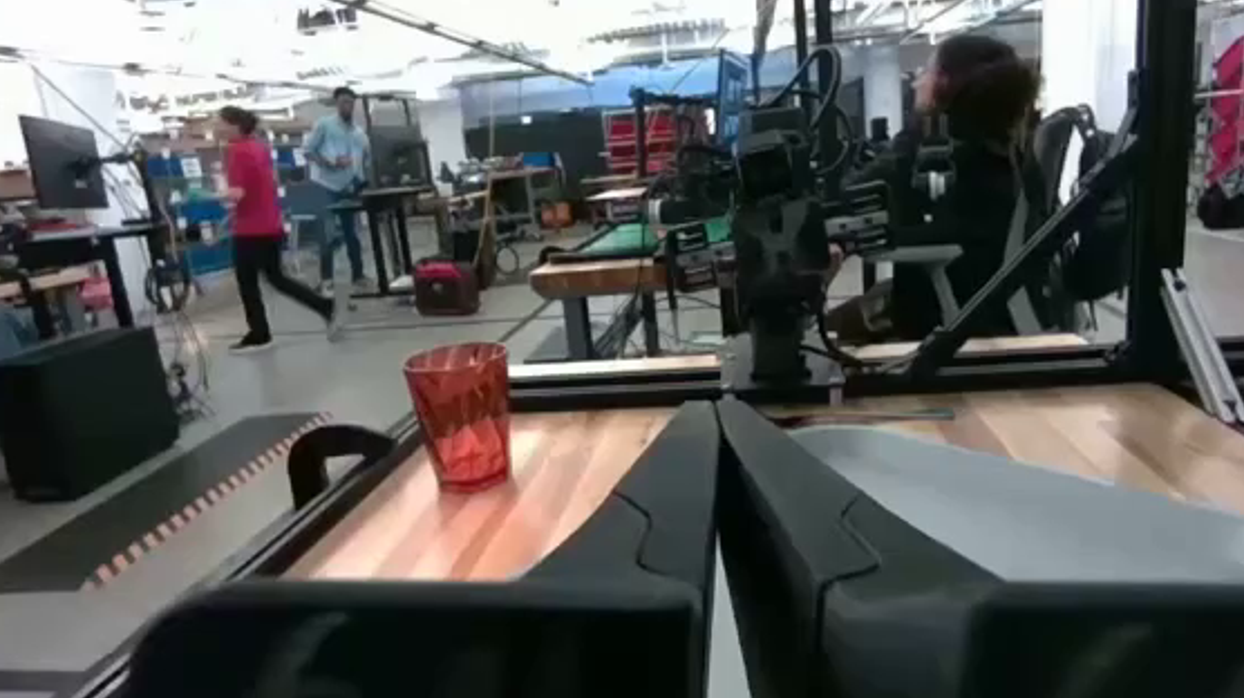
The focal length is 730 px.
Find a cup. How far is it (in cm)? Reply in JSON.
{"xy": [457, 374], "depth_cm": 60.9}
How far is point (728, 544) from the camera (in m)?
0.090
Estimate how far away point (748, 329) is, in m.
0.802
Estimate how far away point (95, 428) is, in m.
2.916
